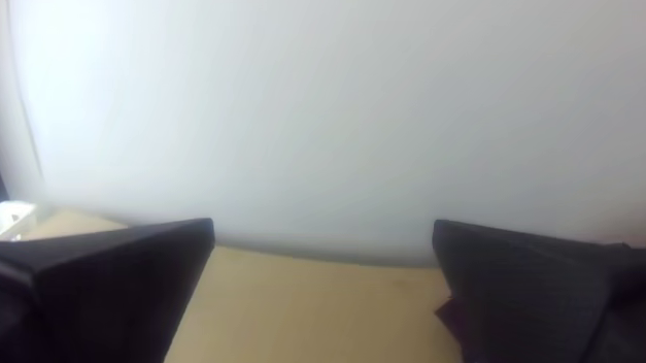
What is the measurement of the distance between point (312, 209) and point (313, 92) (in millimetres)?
236

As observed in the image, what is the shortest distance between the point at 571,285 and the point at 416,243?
0.648 metres

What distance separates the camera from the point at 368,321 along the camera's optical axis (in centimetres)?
48.2

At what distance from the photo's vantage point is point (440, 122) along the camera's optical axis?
0.558 meters

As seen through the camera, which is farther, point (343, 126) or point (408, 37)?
point (343, 126)

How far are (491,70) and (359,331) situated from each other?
1.451ft

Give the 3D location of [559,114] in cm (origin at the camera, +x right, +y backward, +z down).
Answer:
(40.1, -49.4, -10.1)

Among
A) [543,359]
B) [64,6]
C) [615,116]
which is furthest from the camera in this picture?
[64,6]

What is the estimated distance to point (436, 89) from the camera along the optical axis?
0.536 m

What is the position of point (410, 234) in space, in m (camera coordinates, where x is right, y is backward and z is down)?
(0.168, -0.669, 0.105)

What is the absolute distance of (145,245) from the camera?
0.072m

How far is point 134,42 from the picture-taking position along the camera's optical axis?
0.658 metres

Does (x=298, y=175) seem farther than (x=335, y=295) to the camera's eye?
Yes

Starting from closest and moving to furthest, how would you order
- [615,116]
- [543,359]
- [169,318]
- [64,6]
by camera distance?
[543,359] < [169,318] < [615,116] < [64,6]

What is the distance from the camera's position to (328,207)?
0.693 m

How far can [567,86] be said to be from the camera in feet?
1.539

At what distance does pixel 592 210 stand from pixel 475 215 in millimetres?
255

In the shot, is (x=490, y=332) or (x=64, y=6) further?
(x=64, y=6)

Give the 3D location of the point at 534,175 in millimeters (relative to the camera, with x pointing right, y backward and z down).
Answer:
(375, -552, 0)

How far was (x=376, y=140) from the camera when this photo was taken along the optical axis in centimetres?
60.4

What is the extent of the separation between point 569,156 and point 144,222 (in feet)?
3.319

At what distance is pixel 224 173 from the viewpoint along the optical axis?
0.732m

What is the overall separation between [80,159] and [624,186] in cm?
137.3
